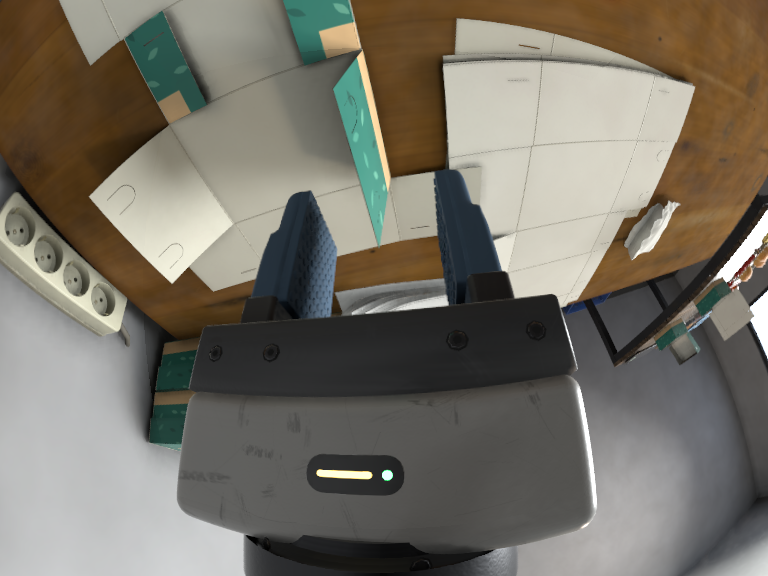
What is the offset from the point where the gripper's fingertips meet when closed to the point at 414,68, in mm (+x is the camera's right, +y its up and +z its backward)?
(21, 109, -33)

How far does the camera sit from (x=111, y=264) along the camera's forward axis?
0.235m

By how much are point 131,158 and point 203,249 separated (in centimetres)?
10.0

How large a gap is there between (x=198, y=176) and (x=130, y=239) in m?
0.070

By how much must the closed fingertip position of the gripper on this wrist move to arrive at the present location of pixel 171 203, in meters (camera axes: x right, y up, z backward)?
(-0.156, 0.031, -0.056)

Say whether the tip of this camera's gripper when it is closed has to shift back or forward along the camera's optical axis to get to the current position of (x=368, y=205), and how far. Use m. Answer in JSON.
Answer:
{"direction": "forward", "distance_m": 0.036}

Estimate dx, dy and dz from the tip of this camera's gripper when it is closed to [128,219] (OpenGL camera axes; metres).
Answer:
(-0.179, 0.017, -0.033)

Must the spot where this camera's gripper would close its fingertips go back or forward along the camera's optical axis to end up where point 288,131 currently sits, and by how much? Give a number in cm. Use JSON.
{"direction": "forward", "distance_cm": 5.5}

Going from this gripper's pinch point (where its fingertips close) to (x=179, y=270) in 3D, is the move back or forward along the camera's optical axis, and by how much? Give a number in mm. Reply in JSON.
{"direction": "forward", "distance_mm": 86}

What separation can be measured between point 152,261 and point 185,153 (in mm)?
86

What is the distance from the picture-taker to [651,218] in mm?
308

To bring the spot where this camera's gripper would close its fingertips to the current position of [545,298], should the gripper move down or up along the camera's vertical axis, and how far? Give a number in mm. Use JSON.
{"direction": "down", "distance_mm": 34}

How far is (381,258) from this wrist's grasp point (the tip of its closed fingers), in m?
0.182

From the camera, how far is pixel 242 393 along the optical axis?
0.064 meters

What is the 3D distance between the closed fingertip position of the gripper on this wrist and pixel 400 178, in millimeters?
118

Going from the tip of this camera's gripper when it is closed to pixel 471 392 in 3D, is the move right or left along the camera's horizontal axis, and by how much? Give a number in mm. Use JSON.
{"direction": "right", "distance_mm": 19}

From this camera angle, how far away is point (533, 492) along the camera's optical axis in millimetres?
42

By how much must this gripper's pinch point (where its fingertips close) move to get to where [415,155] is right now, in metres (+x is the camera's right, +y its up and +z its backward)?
(0.026, 0.069, -0.090)

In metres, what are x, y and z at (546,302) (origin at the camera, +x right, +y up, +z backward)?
(0.037, -0.003, -0.064)

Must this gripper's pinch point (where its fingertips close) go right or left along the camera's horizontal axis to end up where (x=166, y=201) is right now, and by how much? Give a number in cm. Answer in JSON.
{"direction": "left", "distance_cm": 15.8}
